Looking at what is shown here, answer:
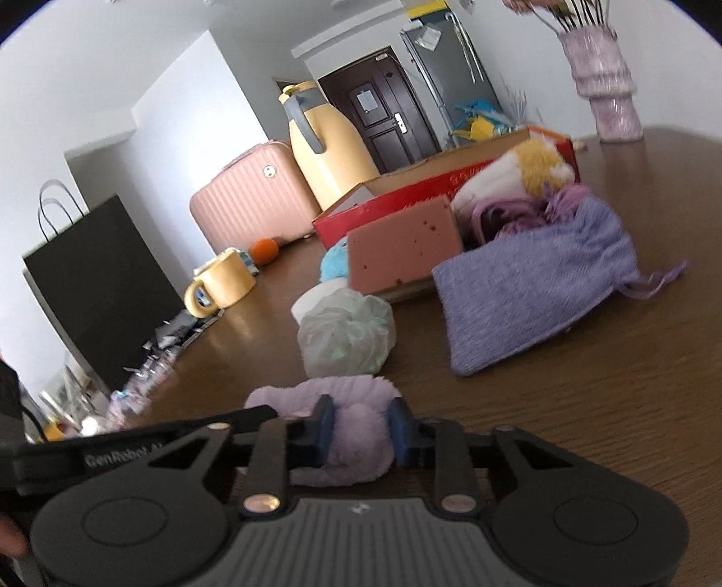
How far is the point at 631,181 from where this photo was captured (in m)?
0.284

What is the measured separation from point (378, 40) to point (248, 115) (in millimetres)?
2628

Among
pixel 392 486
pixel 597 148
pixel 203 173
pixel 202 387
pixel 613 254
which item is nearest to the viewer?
pixel 392 486

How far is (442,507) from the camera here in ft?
0.183

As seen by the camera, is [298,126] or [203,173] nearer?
[298,126]

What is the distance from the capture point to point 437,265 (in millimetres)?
243

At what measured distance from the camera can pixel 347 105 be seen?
413.5 cm

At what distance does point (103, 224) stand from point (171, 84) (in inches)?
125.23

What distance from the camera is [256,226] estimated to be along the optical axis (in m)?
0.736

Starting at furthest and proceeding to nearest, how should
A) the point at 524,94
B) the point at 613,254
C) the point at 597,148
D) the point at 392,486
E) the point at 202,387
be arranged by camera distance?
the point at 524,94 > the point at 597,148 > the point at 202,387 > the point at 613,254 > the point at 392,486

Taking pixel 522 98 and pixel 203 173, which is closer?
pixel 522 98

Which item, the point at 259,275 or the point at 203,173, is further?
the point at 203,173

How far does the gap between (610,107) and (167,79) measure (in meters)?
3.718

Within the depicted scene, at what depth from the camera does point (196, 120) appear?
2.519 metres

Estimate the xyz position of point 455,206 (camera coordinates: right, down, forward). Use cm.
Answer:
(7.8, -10.1, 26.1)

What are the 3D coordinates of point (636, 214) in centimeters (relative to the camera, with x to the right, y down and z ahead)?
(26.1, -10.7, 22.6)

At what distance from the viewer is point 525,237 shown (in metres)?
0.195

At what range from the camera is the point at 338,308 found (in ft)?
0.687

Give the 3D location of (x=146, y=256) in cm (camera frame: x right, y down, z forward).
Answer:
(-45.3, -14.9, 58.8)

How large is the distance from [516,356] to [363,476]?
0.357 ft

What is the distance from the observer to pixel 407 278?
0.261m

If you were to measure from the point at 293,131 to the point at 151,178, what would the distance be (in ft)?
11.586

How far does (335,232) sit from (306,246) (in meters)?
0.284
